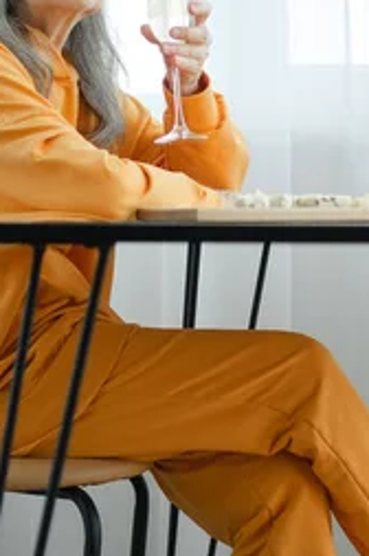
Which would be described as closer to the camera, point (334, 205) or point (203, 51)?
point (334, 205)

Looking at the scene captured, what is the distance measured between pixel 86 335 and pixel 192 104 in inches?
28.7

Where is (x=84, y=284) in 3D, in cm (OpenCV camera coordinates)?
(-13, 1, 219)

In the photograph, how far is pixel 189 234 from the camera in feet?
5.12

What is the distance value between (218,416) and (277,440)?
0.25 ft

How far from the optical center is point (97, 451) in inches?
81.0

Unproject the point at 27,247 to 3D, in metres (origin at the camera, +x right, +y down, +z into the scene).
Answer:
(-0.19, -0.04, 2.06)

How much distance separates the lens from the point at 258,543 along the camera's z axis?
79.2 inches

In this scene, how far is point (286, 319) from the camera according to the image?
2.62 meters

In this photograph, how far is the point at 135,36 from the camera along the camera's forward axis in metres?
2.67

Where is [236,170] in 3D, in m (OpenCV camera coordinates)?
(0.07, -0.15, 2.38)

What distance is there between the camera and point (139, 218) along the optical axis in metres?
1.85

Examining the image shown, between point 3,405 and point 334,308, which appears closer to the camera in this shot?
point 3,405

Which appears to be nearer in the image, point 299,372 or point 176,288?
point 299,372

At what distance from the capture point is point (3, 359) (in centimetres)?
208

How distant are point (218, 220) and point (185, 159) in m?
0.77

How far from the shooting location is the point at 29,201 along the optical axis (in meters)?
1.94

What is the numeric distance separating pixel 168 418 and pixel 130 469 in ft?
0.26

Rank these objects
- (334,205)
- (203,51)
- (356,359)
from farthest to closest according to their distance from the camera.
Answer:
1. (356,359)
2. (203,51)
3. (334,205)

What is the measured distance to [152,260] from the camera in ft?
8.71

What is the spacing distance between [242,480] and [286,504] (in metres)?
0.06

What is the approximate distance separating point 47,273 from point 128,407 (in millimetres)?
213

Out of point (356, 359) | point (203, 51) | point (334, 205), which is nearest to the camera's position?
point (334, 205)
